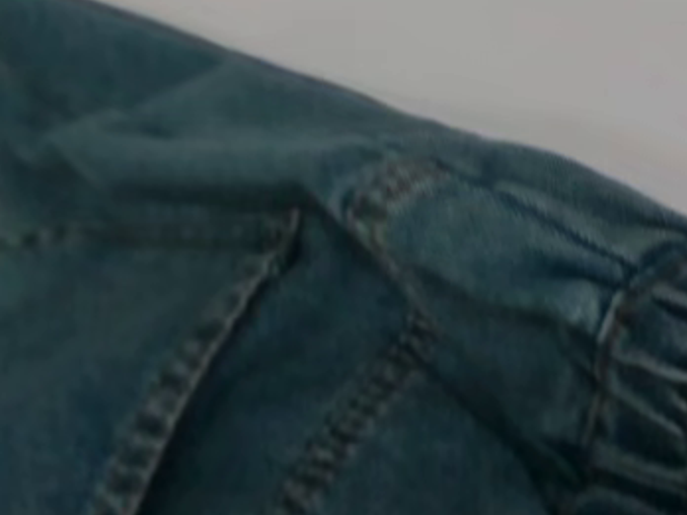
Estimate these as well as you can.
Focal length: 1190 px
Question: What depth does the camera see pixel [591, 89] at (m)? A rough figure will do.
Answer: 0.34

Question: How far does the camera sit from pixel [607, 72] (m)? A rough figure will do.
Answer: 0.34

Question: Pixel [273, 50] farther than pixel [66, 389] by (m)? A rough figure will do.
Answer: 0.11

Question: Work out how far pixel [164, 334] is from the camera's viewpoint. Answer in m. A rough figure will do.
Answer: 0.29

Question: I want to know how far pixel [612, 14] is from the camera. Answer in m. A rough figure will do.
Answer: 0.36

